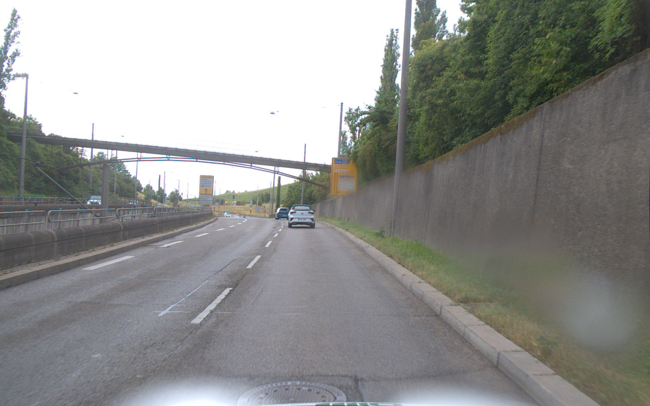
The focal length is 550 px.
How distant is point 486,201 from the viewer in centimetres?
1101

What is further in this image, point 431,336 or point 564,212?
point 564,212

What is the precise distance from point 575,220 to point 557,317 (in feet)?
5.53

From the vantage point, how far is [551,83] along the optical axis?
452 inches

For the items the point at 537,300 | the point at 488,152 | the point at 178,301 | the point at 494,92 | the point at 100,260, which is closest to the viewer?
the point at 537,300

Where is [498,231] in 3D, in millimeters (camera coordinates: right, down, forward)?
(3106, 564, 10070)

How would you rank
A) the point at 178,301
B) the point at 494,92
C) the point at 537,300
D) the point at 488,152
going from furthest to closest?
the point at 494,92, the point at 488,152, the point at 178,301, the point at 537,300

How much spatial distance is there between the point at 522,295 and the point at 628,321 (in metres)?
1.79

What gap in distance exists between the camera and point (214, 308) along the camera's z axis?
794 cm

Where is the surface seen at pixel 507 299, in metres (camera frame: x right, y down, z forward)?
(2.47, 1.32, 7.62)

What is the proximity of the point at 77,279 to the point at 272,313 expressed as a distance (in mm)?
4932

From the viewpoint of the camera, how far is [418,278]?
408 inches

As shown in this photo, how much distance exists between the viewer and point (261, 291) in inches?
373

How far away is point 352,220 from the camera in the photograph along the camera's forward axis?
120ft

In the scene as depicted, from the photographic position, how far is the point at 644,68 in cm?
611

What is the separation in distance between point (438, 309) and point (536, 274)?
1.61 m

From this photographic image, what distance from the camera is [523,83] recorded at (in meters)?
12.8

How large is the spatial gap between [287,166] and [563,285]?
215 feet

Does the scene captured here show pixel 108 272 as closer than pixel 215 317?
No

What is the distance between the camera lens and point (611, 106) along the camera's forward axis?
6.71 metres

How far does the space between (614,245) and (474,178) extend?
5940 mm

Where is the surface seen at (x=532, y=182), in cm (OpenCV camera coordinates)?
(327, -27, 885)
